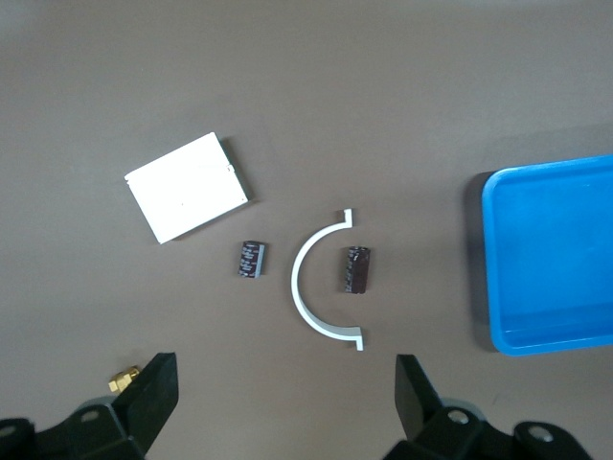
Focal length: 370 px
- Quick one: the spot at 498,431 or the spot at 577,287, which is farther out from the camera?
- the spot at 577,287
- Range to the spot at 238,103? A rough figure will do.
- 503 mm
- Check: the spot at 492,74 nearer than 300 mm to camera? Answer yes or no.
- no
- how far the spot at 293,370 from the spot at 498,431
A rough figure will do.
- 472 mm
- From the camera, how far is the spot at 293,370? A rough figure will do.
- 549 mm
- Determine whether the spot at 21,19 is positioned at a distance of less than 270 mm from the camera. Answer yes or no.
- no
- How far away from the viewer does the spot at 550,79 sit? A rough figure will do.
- 504 mm
